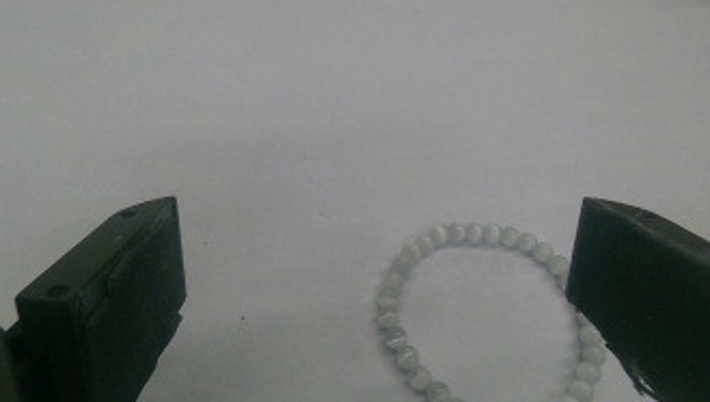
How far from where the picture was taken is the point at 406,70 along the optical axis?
0.19 m

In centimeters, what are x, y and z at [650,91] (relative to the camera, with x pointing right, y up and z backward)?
(12.8, 4.7, -21.2)

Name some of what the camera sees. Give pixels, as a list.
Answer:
- pale beaded bracelet (482, 333)

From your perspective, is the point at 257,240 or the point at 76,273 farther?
the point at 257,240

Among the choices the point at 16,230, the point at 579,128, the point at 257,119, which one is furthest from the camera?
the point at 579,128

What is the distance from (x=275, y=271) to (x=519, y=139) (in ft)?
0.35

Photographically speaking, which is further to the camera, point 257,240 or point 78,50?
point 78,50

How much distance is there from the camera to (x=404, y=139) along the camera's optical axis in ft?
0.56

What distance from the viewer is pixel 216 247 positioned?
0.441 feet

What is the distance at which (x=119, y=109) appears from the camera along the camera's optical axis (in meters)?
0.16

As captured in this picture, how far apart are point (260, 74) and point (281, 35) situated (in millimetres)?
25

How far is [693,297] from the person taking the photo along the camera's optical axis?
7.4 cm

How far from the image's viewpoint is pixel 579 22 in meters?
0.23

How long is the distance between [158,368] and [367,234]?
70 mm

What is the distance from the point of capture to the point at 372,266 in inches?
5.50

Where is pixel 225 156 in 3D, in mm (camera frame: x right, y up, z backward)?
(-43, 15, -154)

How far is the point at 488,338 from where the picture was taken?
0.437ft

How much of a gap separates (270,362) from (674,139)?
181 millimetres
